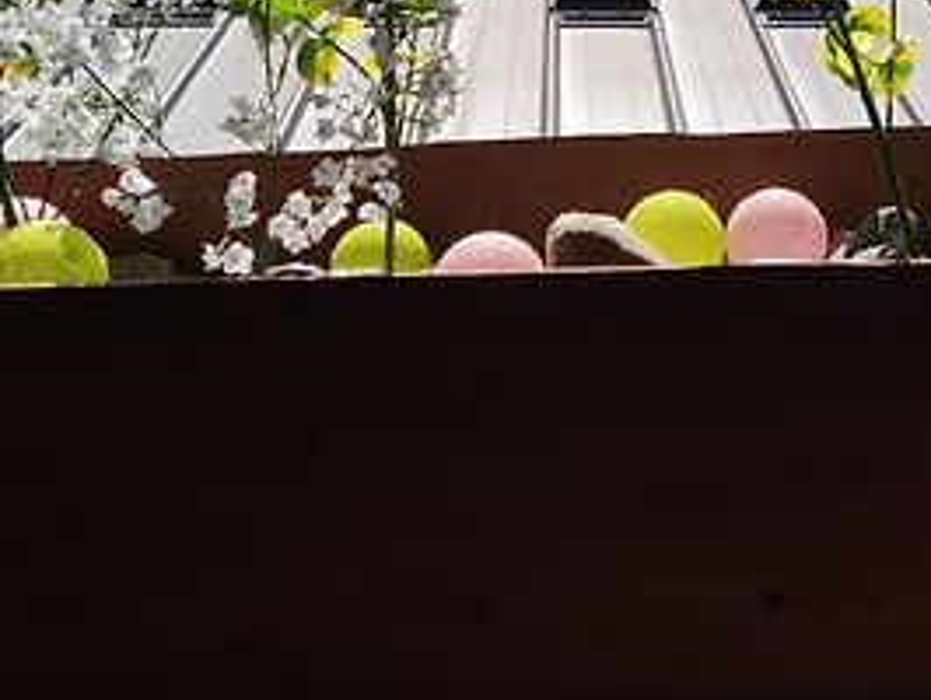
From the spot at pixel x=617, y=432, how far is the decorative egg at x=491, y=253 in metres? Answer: 0.27 metres
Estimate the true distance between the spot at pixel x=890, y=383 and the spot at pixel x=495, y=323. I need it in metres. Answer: 0.19 metres
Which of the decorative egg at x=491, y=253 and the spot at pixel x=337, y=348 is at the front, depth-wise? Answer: The spot at pixel x=337, y=348
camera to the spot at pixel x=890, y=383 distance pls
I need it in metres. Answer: 1.29 metres
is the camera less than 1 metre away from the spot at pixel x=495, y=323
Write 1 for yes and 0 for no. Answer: 0
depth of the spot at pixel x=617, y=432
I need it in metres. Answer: 1.29 metres
